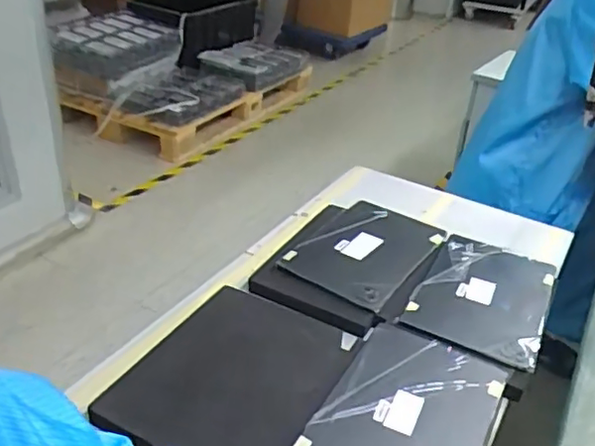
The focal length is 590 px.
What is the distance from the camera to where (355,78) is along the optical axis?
2.738 metres

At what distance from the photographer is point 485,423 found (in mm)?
637

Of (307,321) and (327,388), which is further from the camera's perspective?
(307,321)

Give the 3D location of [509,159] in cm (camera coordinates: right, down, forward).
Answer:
(43.5, -13.2, 121.9)

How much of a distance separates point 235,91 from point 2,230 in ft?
3.344

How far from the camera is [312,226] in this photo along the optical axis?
0.952 m

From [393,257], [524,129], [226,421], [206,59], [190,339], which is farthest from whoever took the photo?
[206,59]

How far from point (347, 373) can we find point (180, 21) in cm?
189.9

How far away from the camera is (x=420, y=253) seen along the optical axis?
0.891 meters

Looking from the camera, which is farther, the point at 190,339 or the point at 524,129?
the point at 524,129

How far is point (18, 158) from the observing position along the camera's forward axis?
1507mm

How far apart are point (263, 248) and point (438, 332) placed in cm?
29.8

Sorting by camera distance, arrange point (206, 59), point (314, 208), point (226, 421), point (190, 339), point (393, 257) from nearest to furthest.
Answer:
1. point (226, 421)
2. point (190, 339)
3. point (393, 257)
4. point (314, 208)
5. point (206, 59)

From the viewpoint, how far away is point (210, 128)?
8.131 feet

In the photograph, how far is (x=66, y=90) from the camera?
2.247 meters

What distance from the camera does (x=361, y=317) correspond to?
2.527 feet

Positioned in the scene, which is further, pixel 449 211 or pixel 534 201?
pixel 534 201

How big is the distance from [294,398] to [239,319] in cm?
15.8

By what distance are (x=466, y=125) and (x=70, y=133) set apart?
1.444m

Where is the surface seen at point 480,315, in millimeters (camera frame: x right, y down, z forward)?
(241, 122, 780)

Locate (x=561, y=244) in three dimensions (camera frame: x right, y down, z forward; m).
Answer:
(0.433, 0.035, 0.971)

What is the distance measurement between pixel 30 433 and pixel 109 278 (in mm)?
1411

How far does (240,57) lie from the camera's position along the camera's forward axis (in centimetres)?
238.2
